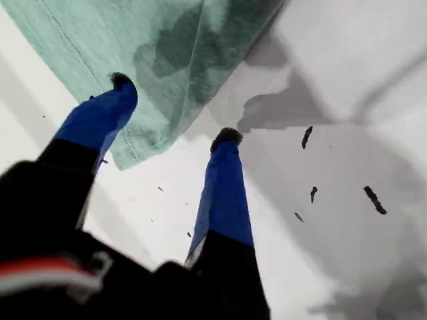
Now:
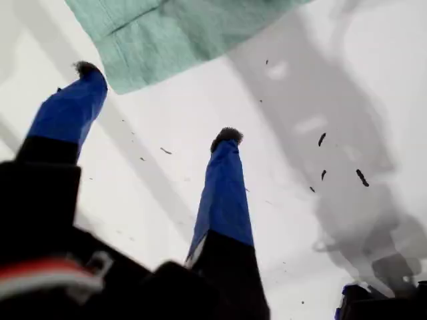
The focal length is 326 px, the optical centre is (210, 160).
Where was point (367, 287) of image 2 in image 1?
out of view
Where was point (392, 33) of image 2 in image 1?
out of view
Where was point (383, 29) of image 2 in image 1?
out of view
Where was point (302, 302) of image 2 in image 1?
out of view
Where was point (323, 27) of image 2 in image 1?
out of view
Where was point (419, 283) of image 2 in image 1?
out of view
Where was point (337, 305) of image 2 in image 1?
out of view
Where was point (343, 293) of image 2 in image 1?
out of view
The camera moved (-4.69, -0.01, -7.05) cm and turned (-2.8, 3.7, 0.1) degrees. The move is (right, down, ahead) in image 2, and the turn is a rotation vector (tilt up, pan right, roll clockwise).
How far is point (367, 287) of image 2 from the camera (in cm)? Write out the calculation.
Same point in image 1: out of view, so can't triangulate
Estimated depth: about 29.0 cm
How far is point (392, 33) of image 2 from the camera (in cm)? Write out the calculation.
Same point in image 1: out of view, so can't triangulate
Estimated depth: about 17.7 cm
